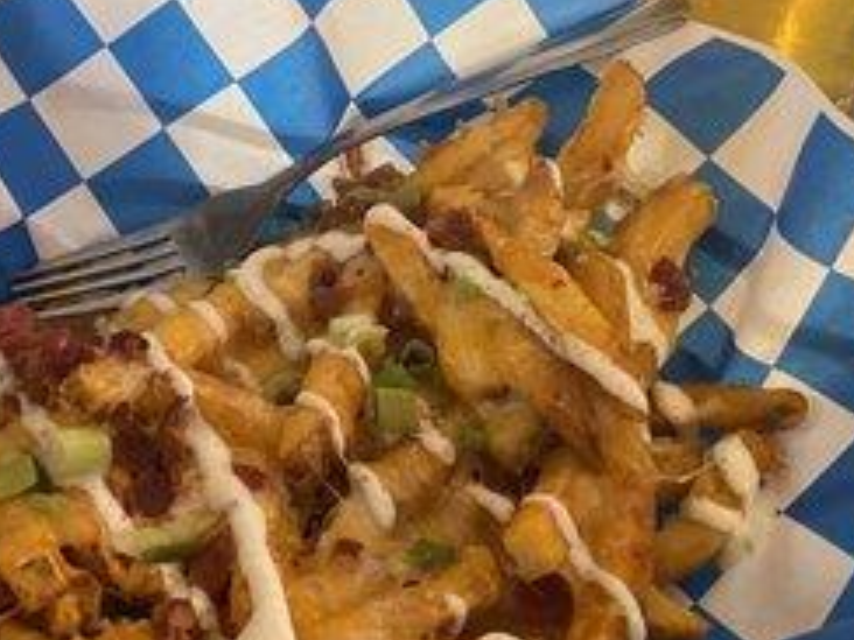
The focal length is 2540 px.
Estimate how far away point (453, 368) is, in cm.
49.3
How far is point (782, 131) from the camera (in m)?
0.544
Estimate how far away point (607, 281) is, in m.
0.506
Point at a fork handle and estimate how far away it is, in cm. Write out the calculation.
Location: (512, 75)
Edges: (288, 173), (684, 1)
Size in the image = √((684 - 288)² + (173 - 1)²) = 432 px
Physical size ≈ 9.5 cm
Depth = focal length × physical size / size in the image = 2540 × 9.5 / 432 = 55.9 cm
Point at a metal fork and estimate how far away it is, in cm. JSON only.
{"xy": [264, 201], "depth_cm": 55.8}
